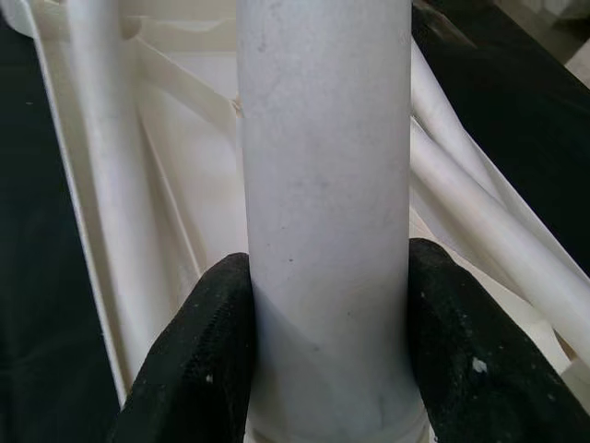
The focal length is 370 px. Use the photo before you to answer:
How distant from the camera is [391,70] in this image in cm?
6.8

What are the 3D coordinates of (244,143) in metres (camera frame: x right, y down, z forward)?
(-0.010, -0.015, 0.075)

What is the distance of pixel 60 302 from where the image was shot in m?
0.20

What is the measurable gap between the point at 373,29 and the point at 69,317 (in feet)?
0.68

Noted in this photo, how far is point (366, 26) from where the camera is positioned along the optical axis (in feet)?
0.21

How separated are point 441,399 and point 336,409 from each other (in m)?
0.02

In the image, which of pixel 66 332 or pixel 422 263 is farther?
pixel 66 332

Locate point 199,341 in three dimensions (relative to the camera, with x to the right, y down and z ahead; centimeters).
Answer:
(-1.6, 2.0, 6.2)

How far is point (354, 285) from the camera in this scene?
0.228 feet

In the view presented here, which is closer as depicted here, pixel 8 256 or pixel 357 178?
pixel 357 178

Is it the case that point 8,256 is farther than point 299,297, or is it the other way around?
point 8,256

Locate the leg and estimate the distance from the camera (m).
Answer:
(323, 204), 0.067 m

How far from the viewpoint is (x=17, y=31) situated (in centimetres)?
28.4

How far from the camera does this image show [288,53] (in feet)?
0.21

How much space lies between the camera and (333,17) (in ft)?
0.21

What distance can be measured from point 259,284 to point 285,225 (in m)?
0.01

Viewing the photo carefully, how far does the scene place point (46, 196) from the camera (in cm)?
22.7
